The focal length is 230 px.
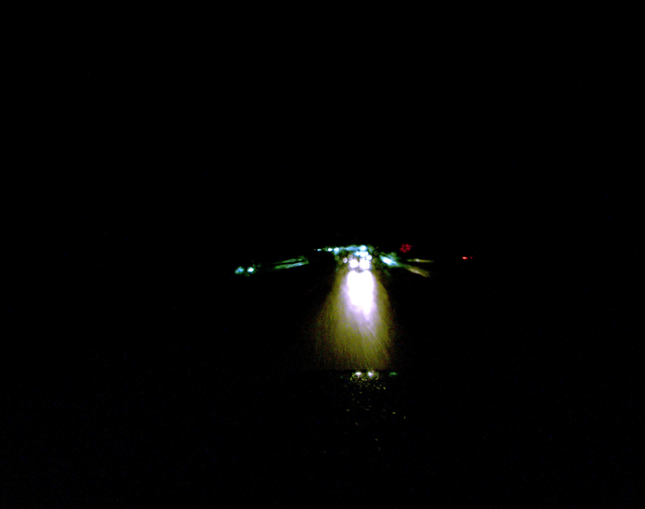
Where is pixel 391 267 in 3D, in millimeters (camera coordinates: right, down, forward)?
(6477, 975, 21696)

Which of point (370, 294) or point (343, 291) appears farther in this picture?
point (343, 291)

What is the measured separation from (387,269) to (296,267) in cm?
966

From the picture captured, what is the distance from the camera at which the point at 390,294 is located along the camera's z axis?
29.6ft

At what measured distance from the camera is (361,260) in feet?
73.0

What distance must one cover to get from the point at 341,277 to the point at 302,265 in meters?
10.4

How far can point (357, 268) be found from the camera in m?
22.3

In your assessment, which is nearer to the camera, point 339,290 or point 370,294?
point 370,294

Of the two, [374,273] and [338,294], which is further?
[374,273]

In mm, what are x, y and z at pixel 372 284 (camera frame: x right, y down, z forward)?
(2530, 1419, 11663)

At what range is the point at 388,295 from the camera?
29.0 ft

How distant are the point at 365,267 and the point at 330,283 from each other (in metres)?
10.8

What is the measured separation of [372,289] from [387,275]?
6.07 metres

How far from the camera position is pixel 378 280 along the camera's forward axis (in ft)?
43.5

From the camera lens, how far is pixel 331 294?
9.51 metres

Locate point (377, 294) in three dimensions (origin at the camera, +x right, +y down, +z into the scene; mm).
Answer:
(2137, 1494, 9045)

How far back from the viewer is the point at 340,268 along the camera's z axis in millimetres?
23255

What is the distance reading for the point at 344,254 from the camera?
198ft

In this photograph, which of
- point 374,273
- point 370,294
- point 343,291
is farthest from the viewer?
point 374,273

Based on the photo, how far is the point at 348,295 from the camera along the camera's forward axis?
903 cm

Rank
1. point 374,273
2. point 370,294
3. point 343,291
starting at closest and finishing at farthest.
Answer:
point 370,294 < point 343,291 < point 374,273

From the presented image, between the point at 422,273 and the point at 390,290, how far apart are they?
7.99ft

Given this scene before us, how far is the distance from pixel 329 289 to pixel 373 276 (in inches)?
229
